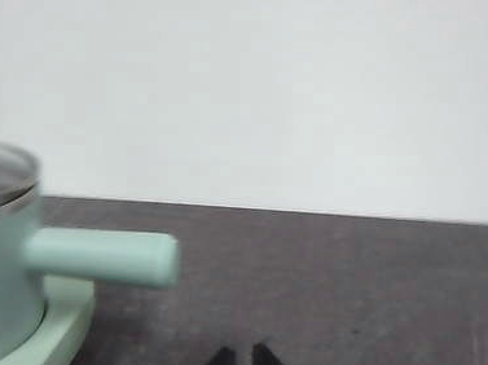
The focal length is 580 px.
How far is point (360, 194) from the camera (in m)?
0.73
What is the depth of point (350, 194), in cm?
73.5
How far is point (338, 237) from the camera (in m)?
0.67
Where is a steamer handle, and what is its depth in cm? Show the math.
Pixel: (101, 256)
Endpoints: (25, 249), (178, 262)
Span in pixels = √((178 − 25)² + (262 − 249)²) = 154 px
Real span ≈ 8.4 cm
Distance from the camera = focal length × real span ÷ span in pixels = 580 × 8.4 ÷ 154 = 31.6 cm
